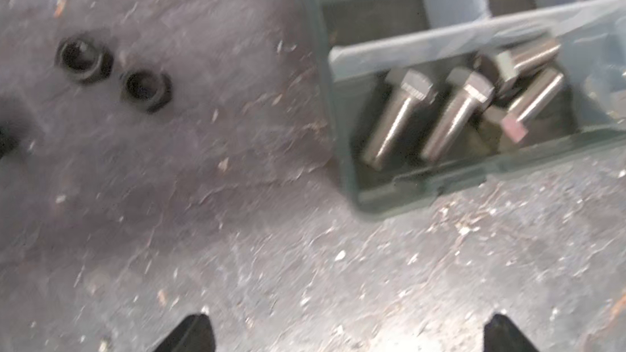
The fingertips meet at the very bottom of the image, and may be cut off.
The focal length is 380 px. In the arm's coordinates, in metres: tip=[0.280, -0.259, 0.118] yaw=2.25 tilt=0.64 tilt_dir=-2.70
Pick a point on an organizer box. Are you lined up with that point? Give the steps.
Organizer box: pixel (441, 190)
Spot straight below the gripper: (303, 260)
Gap right in the picture ≈ 0.057 m
Gap up in the picture ≈ 0.034 m
Picture right, in the arm's axes = (cos(yaw), sin(yaw)) = (cos(2.25), sin(2.25)) = (-0.628, 0.778)
Picture up, in the arm's axes = (-sin(yaw), cos(yaw)) = (-0.778, -0.628)
Move = gap right * picture right + gap up * picture up = 0.057 * (-0.628, 0.778) + 0.034 * (-0.778, -0.628) = (-0.062, 0.023) m
New position = tip + move = (0.280, -0.259) + (-0.062, 0.023) = (0.218, -0.236) m
Distance to move = sqrt((-0.062)^2 + 0.023^2) = 0.066 m
Lined up (within 0.02 m)? 0.066 >= 0.02, so no
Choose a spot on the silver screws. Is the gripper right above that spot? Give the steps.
Silver screws: pixel (458, 105)
Spot straight below the gripper: (303, 260)
Gap right in the picture ≈ 0.079 m
Gap up in the picture ≈ 0.075 m
Picture right, in the arm's axes = (cos(yaw), sin(yaw)) = (cos(2.25), sin(2.25)) = (-0.628, 0.778)
Picture up, in the arm's axes = (-sin(yaw), cos(yaw)) = (-0.778, -0.628)
Move = gap right * picture right + gap up * picture up = 0.079 * (-0.628, 0.778) + 0.075 * (-0.778, -0.628) = (-0.108, 0.014) m
New position = tip + move = (0.280, -0.259) + (-0.108, 0.014) = (0.172, -0.245) m
Distance to move = sqrt((-0.108)^2 + 0.014^2) = 0.109 m
Lined up (within 0.02 m)? 0.109 >= 0.02, so no
